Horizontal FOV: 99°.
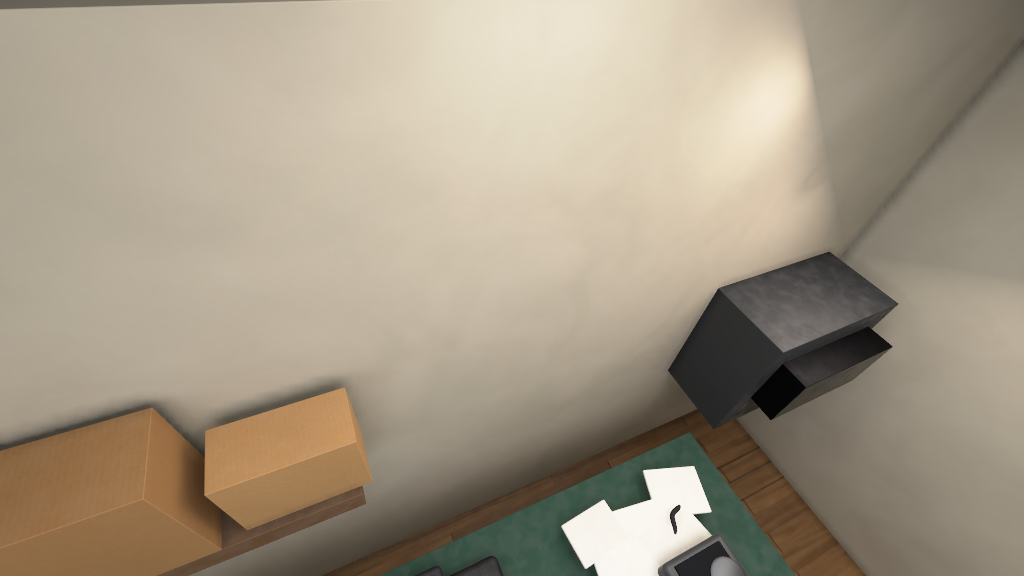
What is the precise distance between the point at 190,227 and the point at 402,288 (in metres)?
0.377

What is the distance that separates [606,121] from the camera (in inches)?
33.03

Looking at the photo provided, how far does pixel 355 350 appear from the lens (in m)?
0.997

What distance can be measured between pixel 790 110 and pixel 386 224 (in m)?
0.973

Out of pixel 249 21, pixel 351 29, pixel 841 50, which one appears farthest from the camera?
pixel 841 50

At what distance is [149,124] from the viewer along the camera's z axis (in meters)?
0.543

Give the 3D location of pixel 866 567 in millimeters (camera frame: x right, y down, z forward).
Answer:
(1710, 1348, 2126)

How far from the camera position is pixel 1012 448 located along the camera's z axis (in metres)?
1.514

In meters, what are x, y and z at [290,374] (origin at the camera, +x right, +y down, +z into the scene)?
(-0.484, 0.189, 0.963)

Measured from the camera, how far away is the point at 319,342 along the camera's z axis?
932mm

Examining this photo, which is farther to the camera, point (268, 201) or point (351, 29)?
point (268, 201)

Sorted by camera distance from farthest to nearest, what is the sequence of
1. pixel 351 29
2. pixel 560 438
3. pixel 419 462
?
pixel 560 438 > pixel 419 462 > pixel 351 29

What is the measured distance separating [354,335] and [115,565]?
0.598 metres

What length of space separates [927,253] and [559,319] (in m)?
1.421

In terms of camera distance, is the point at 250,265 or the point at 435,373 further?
the point at 435,373

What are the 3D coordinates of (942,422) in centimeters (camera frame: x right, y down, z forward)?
(164.6, 51.4, 168.5)

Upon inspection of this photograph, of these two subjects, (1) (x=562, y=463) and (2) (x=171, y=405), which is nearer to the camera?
(2) (x=171, y=405)

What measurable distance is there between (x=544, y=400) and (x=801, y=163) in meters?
1.106

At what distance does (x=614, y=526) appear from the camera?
145.8 cm

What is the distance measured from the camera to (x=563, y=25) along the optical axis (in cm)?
67.4

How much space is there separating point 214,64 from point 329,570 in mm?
2132

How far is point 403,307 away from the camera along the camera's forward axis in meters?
0.964

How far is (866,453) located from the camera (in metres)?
1.986
